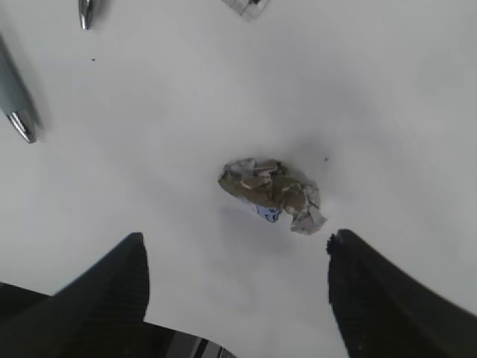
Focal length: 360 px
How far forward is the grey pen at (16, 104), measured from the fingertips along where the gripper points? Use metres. 0.068 m
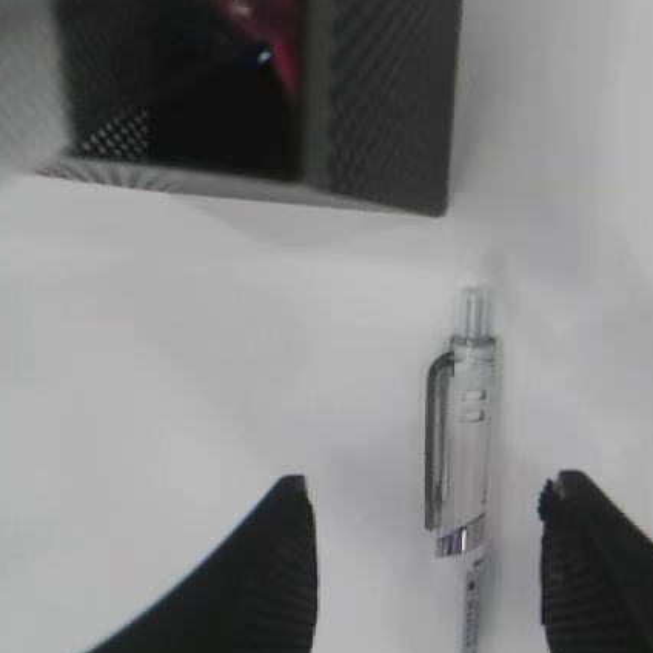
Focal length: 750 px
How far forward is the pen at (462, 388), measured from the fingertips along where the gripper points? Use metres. 0.055 m
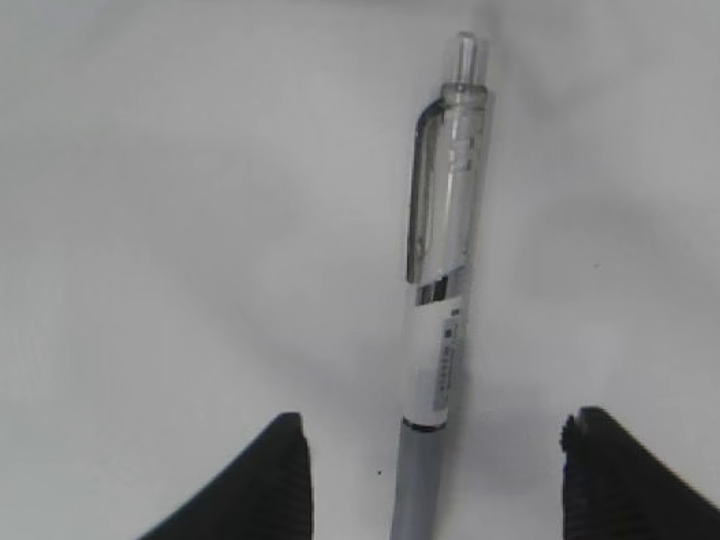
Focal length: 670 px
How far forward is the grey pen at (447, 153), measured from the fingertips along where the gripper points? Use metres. 0.059 m
